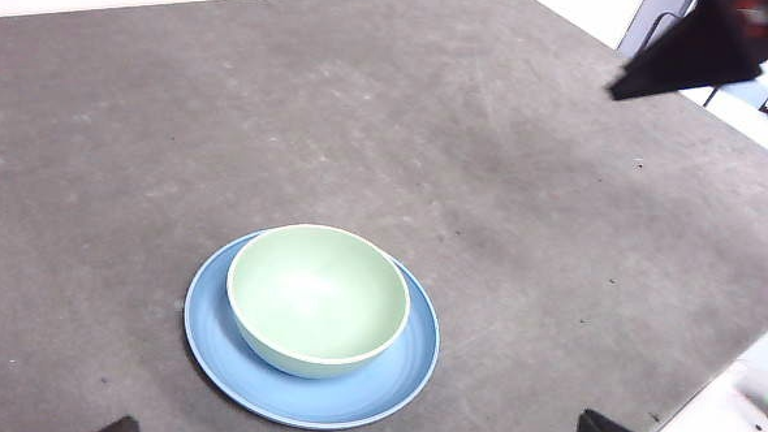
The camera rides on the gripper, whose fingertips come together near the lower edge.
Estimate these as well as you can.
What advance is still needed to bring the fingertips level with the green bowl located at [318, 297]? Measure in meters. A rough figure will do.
0.36 meters.
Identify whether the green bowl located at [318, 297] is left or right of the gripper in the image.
Left.
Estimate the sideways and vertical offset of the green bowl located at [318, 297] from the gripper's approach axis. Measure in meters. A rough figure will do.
Left by 0.04 meters / down by 0.11 meters.
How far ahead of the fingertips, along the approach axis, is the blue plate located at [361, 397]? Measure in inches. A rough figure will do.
11 inches.
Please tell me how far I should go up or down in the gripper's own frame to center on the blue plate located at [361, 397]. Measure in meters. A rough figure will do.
Down by 0.16 meters.
